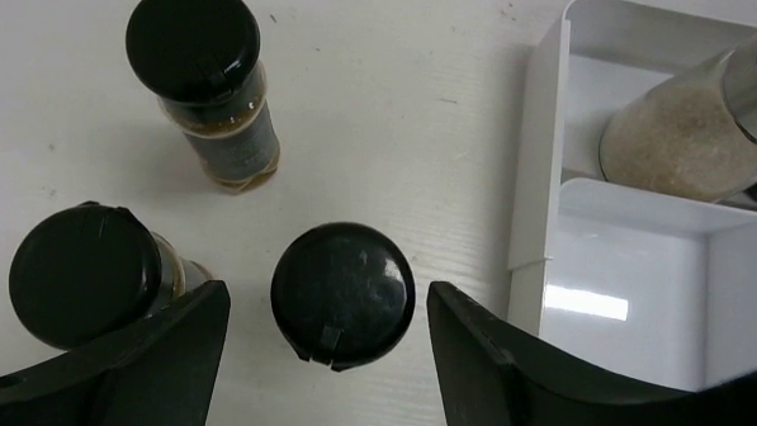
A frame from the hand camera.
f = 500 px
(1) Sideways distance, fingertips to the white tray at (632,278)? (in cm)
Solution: To be in line with the white tray at (632,278), the fingertips should slide 15.1 centimetres to the right.
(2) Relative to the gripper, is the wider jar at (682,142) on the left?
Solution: no
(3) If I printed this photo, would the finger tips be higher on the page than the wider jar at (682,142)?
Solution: No.
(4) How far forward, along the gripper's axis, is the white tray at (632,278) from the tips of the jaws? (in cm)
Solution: The approach-axis offset between the TCP and the white tray at (632,278) is 5.9 centimetres.
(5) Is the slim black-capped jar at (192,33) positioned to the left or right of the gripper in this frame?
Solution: From the hand's current position, the slim black-capped jar at (192,33) is to the left.
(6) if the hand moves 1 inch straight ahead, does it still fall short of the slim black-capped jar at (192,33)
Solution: yes
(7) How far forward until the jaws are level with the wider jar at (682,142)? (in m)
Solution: The approach depth from the fingertips to the wider jar at (682,142) is about 0.082 metres.
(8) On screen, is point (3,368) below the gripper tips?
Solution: Yes.
